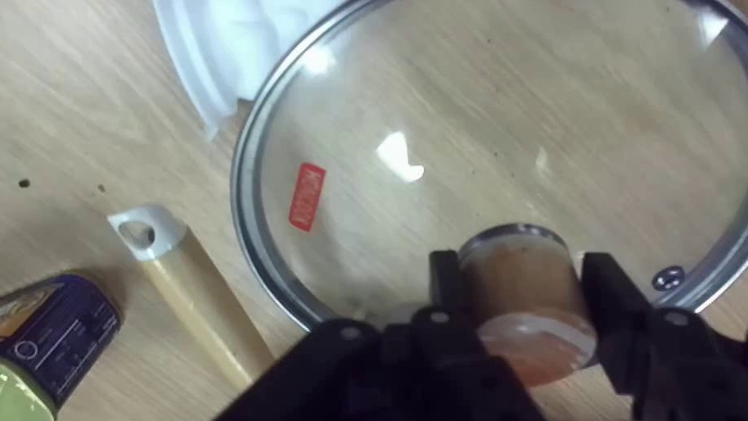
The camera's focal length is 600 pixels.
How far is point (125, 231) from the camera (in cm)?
24.5
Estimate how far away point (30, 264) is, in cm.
35.9
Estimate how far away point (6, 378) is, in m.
0.293
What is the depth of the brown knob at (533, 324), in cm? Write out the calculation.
Actual span ≈ 4.5 cm
Edges: (503, 225), (551, 381)
Apparent span = sqrt((551 - 503)^2 + (381 - 225)^2) = 163 px
Depth = focal length * actual span / apparent span = 600 * 4.5 / 163 = 16.6 cm
